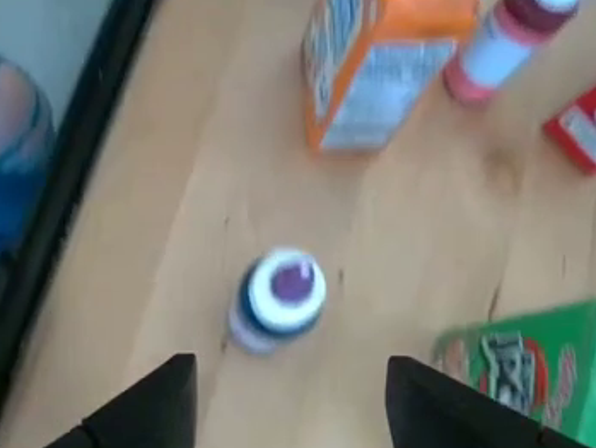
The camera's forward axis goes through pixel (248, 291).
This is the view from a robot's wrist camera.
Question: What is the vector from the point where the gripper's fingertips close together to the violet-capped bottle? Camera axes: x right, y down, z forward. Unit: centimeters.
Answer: (0.3, -1.4, 9.0)

